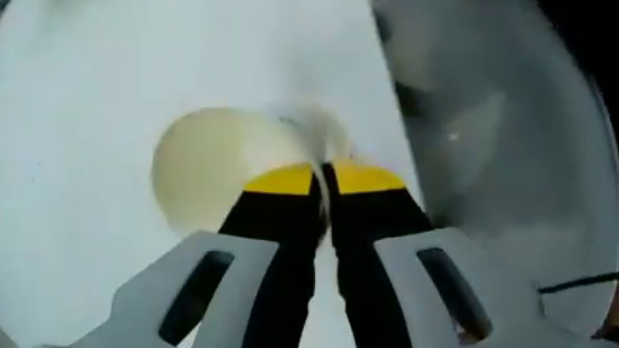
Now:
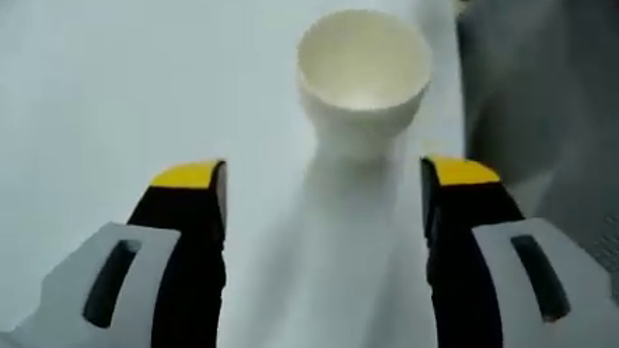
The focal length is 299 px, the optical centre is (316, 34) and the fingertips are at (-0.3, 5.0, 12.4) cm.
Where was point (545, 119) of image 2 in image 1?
[468, 99]
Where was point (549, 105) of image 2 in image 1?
[469, 87]
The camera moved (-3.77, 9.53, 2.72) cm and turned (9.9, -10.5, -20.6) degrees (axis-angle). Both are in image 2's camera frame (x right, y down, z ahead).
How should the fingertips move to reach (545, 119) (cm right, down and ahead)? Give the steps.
In image 1: (468, 99)
Lens distortion: large, but it mostly cancels out here
With the camera's turn undone = (468, 99) rotated by (-9.9, 10.5, 20.6) degrees = (508, 238)
Parallax in y = 238 - 119 = 119 px
Pixels from centre = 238 - 34 = 204 px
Depth = (focal length * move down - pixels from centre * move ahead) / parallax = (299 * 9.53 - 204 * 2.72) / 119 = (2849.47 - 554.88) / 119 = 2294.59 / 119 = 19.3 cm
Right of the camera ≈ 19.8 cm
Down from the camera ≈ 7.4 cm
Offset = (right, down, depth) - fingertips = (19.8, 7.4, 19.3) - (-0.3, 5.0, 12.4) = (20.1, 2.4, 6.9) cm
Between the fingers? no
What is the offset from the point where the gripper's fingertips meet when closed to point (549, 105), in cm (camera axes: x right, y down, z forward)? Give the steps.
In image 1: (469, 87)
Lens distortion: large, but it mostly cancels out here
With the camera's turn undone = (469, 87) rotated by (-9.9, 10.5, 20.6) degrees = (513, 224)
Parallax in y = 224 - 105 = 119 px
Pixels from centre = 224 - 34 = 190 px
Depth = (focal length * move down - pixels from centre * move ahead) / parallax = (299 * 9.53 - 190 * 2.72) / 119 = (2849.47 - 516.8) / 119 = 2332.67 / 119 = 19.6 cm
Right of the camera ≈ 20.4 cm
Down from the camera ≈ 6.2 cm
Offset = (right, down, depth) - fingertips = (20.4, 6.2, 19.6) - (-0.3, 5.0, 12.4) = (20.7, 1.2, 7.2) cm
Between the fingers? no
